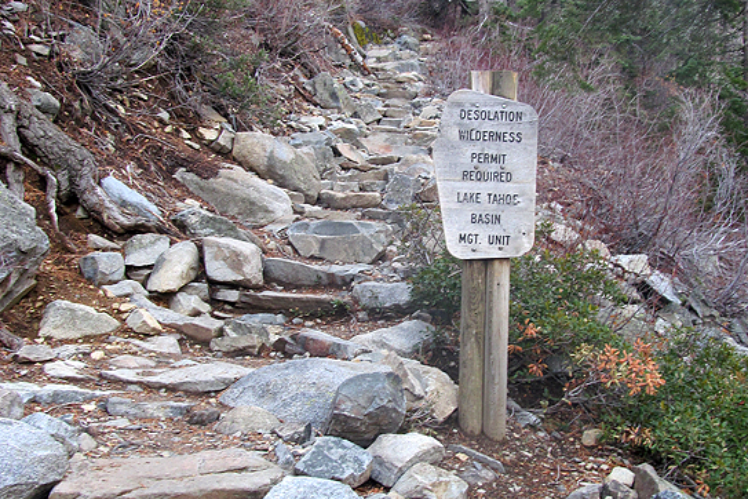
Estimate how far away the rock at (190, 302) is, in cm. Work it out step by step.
Endpoints: (169, 300), (211, 310)
Real span ≈ 31.8 cm
Span in pixels = √((211 − 169)² + (310 − 300)²) = 43 px
Focal length ≈ 760 px
Distance = focal length × real span ÷ span in pixels = 760 × 31.8 ÷ 43 = 562.0 cm
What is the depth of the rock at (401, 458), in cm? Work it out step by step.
Endpoints: (370, 477), (439, 442)
Real span ≈ 36.3 cm
Span in pixels = √((439 − 370)² + (477 − 442)²) = 77 px
Distance = focal length × real span ÷ span in pixels = 760 × 36.3 ÷ 77 = 358.3 cm
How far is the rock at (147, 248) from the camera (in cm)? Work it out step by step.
Endpoints: (123, 246), (169, 246)
Real span ≈ 34.6 cm
Span in pixels = 169 − 123 = 46 px
Distance = focal length × real span ÷ span in pixels = 760 × 34.6 ÷ 46 = 571.7 cm
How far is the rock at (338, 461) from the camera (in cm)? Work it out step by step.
Endpoints: (296, 462), (368, 478)
Real span ≈ 32.1 cm
Span in pixels = √((368 − 296)² + (478 − 462)²) = 74 px
Distance = focal length × real span ÷ span in pixels = 760 × 32.1 ÷ 74 = 329.7 cm
